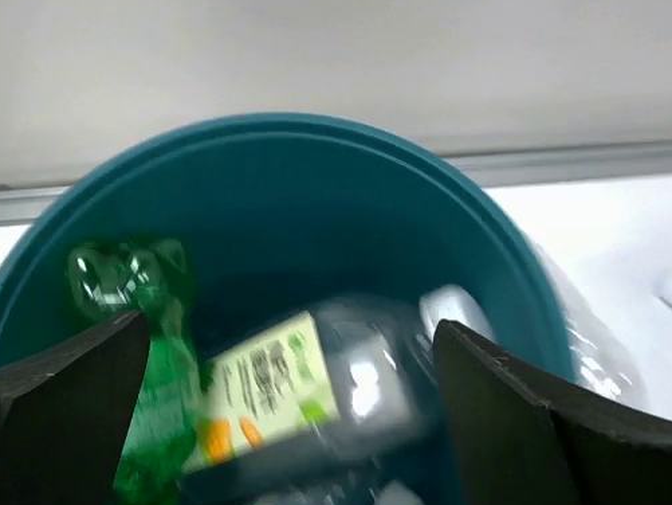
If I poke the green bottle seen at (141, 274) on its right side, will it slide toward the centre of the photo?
No.
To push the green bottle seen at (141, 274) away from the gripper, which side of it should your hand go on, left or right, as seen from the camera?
Right.
